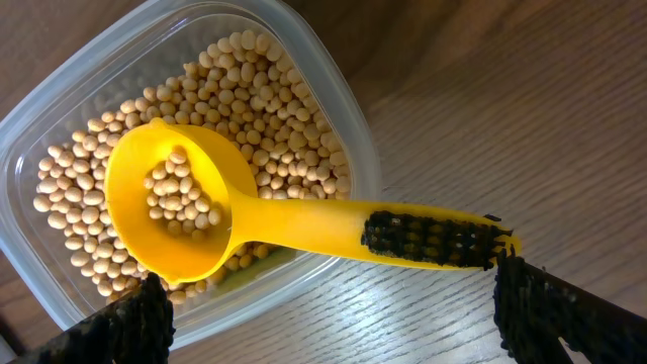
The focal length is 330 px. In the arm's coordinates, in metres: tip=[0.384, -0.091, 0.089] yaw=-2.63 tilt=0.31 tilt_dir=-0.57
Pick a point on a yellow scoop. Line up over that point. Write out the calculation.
Yellow scoop: at (310, 225)
Going straight down, the gripper lands at: (332, 259)
Error right in the image ~ -0.008 m
Error up in the image ~ 0.015 m
Image right, in the arm's axes = (cos(yaw), sin(yaw)) = (cos(-2.63), sin(-2.63)) = (-0.872, -0.490)
Image up, in the arm's axes = (-sin(yaw), cos(yaw)) = (0.490, -0.872)
Move = error right * image right + error up * image up = -0.008 * (-0.872, -0.490) + 0.015 * (0.490, -0.872) = (0.014, -0.009) m
Target = tip + move = (0.384, -0.091) + (0.014, -0.009) = (0.398, -0.100) m
Distance to move = sqrt(0.014**2 + (-0.009)**2) = 0.017 m
Lined up before moving (within 0.02 m)? 0.017 < 0.02, so yes
